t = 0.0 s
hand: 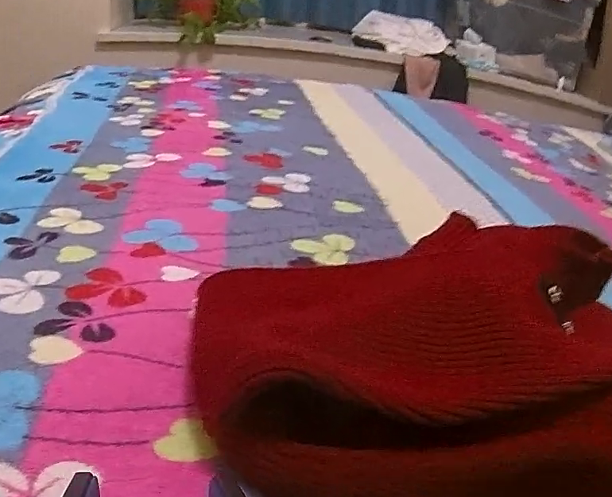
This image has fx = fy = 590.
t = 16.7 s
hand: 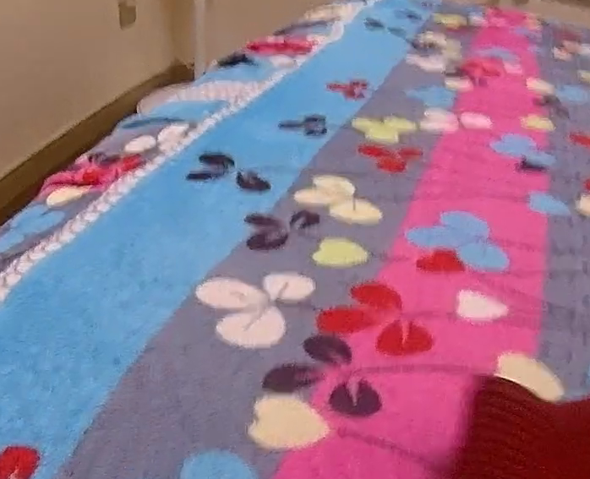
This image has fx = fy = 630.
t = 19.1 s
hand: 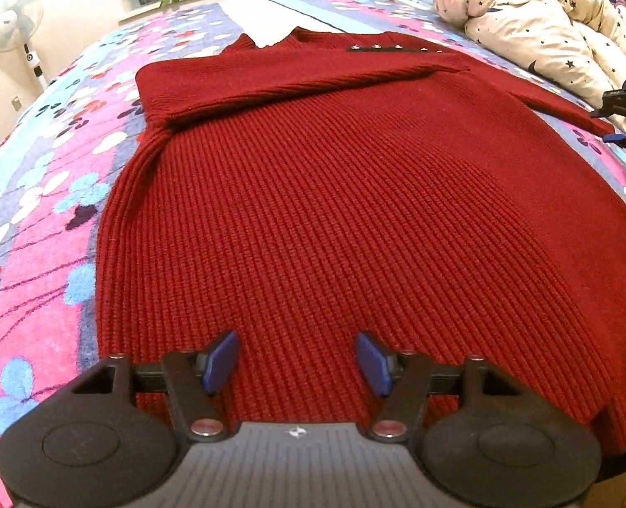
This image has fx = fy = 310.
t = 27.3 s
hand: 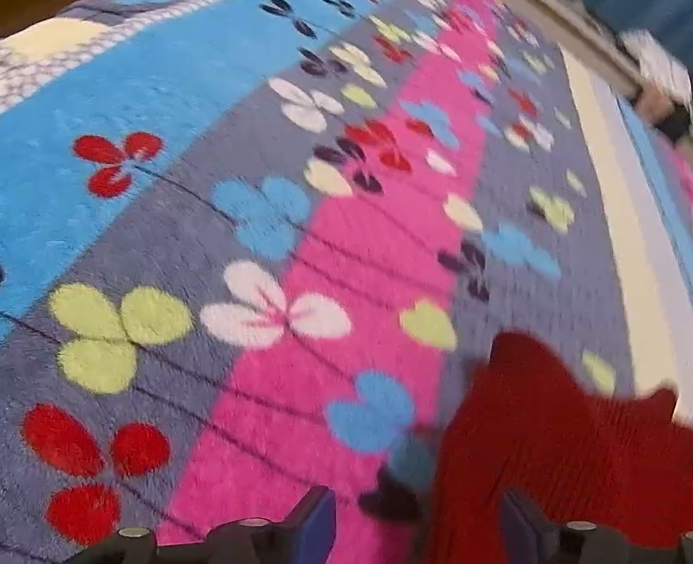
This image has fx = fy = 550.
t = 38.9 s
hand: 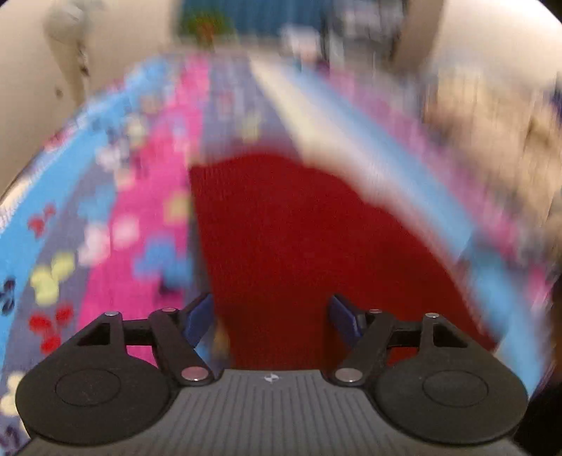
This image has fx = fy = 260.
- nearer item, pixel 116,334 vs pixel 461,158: pixel 116,334
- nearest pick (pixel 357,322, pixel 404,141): pixel 357,322
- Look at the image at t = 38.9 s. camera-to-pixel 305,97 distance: 87.8 centimeters
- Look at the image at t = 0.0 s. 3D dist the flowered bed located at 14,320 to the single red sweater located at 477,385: 33.6 centimeters
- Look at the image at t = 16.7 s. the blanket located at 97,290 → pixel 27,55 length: 132.2 centimeters
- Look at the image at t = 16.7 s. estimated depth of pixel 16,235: 43.8 centimeters
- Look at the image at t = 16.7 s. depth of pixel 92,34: 168.0 centimeters
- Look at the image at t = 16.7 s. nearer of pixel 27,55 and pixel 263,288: pixel 263,288
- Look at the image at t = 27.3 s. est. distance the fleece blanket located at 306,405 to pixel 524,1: 189.6 centimeters
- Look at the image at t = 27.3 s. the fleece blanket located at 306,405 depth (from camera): 26.4 centimeters
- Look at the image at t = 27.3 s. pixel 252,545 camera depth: 8.9 centimeters
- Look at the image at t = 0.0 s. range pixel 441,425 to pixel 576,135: 160.0 centimeters
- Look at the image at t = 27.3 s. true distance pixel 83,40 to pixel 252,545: 39.7 centimeters
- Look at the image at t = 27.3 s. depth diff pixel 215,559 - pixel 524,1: -161.7 centimeters
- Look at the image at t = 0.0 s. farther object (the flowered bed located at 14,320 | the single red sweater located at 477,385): the flowered bed
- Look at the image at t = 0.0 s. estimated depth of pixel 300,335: 34.8 centimeters
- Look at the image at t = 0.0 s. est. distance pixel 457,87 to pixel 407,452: 194.8 centimeters
